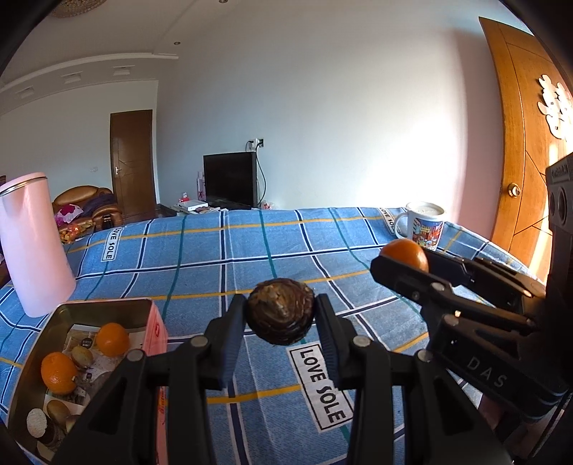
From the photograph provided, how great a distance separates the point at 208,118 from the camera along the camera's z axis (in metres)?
2.065

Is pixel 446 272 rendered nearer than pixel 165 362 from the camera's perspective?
No

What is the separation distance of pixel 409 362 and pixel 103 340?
0.242 metres

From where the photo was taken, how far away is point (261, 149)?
166.7cm

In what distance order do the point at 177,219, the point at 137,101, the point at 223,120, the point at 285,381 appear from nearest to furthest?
1. the point at 285,381
2. the point at 177,219
3. the point at 223,120
4. the point at 137,101

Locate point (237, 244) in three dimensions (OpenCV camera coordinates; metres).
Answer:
(-0.076, 0.000, 0.383)

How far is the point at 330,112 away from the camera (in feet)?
3.864

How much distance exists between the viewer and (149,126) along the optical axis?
324.6 centimetres

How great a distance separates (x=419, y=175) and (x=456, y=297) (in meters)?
1.161

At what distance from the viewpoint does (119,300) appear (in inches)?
7.19

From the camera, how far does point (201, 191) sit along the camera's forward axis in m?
2.287

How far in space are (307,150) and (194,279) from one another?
1.319m

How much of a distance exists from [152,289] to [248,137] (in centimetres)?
176.9

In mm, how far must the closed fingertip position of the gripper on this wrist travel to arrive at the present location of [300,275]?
203

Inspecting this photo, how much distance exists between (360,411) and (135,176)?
14.964 ft

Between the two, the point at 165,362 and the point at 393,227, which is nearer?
the point at 165,362

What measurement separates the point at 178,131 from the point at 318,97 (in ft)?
7.848

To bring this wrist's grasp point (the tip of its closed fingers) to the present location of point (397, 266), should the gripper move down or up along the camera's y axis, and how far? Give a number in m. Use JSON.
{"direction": "up", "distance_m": 0.022}

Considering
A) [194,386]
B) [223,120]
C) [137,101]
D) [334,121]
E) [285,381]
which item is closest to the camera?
[194,386]

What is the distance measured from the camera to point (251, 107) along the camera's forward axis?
160.1 centimetres

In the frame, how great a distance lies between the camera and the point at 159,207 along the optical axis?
12.817 feet

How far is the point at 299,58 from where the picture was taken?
3.751 feet

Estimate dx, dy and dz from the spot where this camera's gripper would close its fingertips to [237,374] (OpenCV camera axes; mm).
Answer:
(-38, 81, 38)

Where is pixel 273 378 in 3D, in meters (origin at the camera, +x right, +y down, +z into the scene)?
(-0.006, 0.117, 0.166)

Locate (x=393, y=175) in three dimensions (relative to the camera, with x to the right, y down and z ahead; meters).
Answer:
(0.625, -0.386, 1.057)

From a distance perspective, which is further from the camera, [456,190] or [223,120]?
[223,120]

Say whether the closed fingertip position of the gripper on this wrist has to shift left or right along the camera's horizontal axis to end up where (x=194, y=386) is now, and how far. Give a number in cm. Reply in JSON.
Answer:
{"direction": "left", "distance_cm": 2.6}
